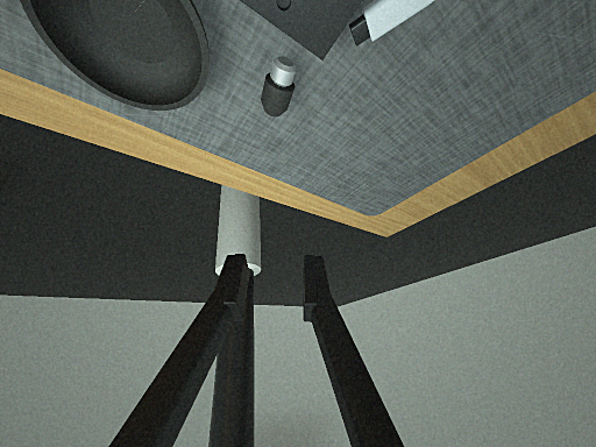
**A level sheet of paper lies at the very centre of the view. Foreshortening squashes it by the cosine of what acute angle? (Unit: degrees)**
60

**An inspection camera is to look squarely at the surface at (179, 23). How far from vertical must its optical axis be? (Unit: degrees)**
26

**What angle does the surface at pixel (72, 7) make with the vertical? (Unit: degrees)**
62

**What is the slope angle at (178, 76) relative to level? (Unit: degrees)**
33

